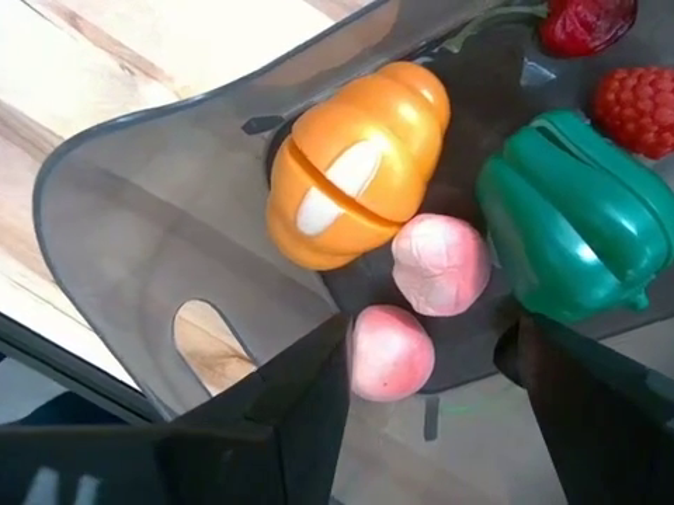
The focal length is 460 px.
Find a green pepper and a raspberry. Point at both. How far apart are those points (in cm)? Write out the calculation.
Green pepper: at (580, 218), depth ≈ 10.8 cm
Raspberry: at (650, 104), depth ≈ 11.6 cm
Offset across the image ≈ 3.7 cm
Depth offset = 11.6 − 10.8 = 0.8 cm
Total distance = √(offset across the image² + depth offset²) = √(3.7² + 0.8²) = 3.8 cm
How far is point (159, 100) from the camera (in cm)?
15.6
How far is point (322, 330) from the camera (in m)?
0.094
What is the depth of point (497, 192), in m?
0.121
